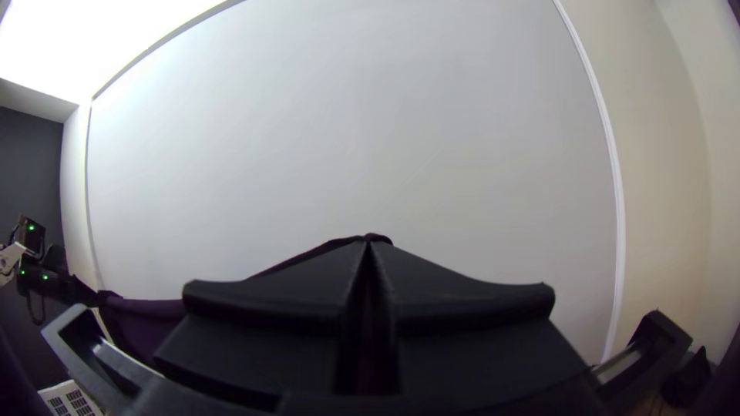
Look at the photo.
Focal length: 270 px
Quick sanity check: the spot at pixel (184, 140) more than 10 inches out from the camera? Return a boolean.
=> True
what depth is the spot at pixel (321, 102) at
Report lengths in inches. A rough figure will do. Use a full sentence.
=> Judging by eye, the spot at pixel (321, 102) is 23 inches from the camera.
Work out how far the spot at pixel (254, 111) is from the camera's viewpoint. Report lengths in inches. A rough figure will do. Use a full sentence.
=> The photo places the spot at pixel (254, 111) at a depth of 23 inches.
Camera-wise, the spot at pixel (195, 303) or the spot at pixel (290, 193), which is closer? Use a full sentence.
=> Between the spot at pixel (195, 303) and the spot at pixel (290, 193), the one closer to the camera is the spot at pixel (195, 303).
What distance is there between the spot at pixel (254, 111) and the spot at pixel (290, 193) in inches? A rough figure will do. Use a full sentence.
=> The spot at pixel (290, 193) lies at a distance from the spot at pixel (254, 111) of about 9 inches.
How far do you reckon the spot at pixel (592, 248) is from the spot at pixel (195, 303) in inches? A rough figure will do. Use a full sentence.
=> The actual distance between the spot at pixel (592, 248) and the spot at pixel (195, 303) is close to 31 inches.
What's the range from the camera to the spot at pixel (529, 165) in inches? A rough figure will do. Use a full sentence.
=> The spot at pixel (529, 165) sits 21 inches from the camera.
camera to the spot at pixel (592, 248) distance pls
Report lengths in inches. A rough figure will do. Use a full sentence.
=> Relative to the camera, the spot at pixel (592, 248) sits at a depth of 20 inches.
